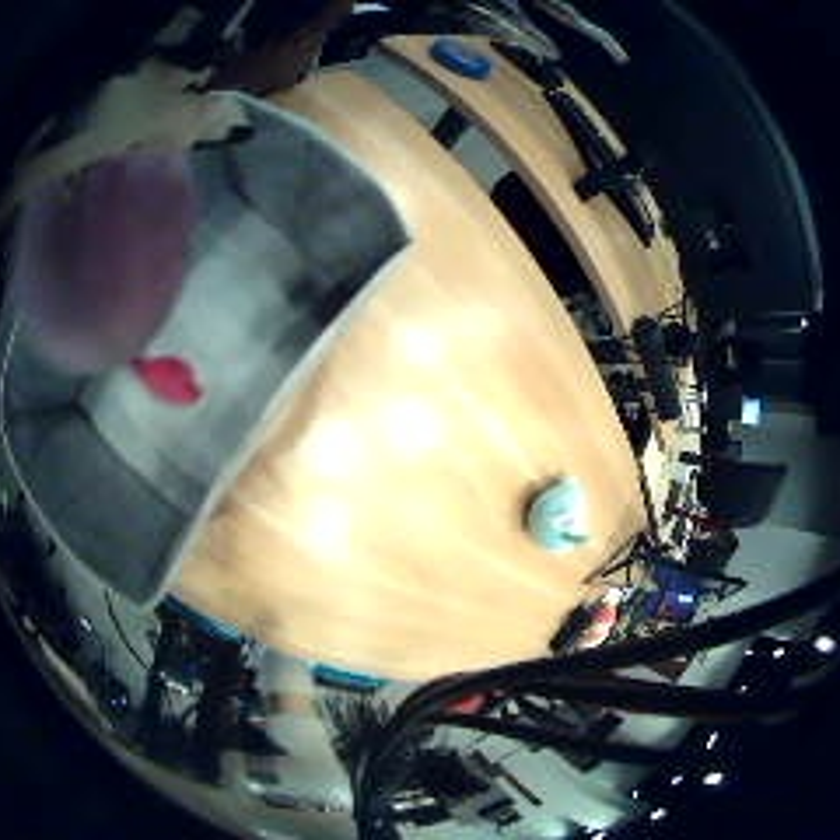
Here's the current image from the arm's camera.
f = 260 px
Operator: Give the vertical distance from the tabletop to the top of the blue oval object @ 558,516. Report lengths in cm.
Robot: 11
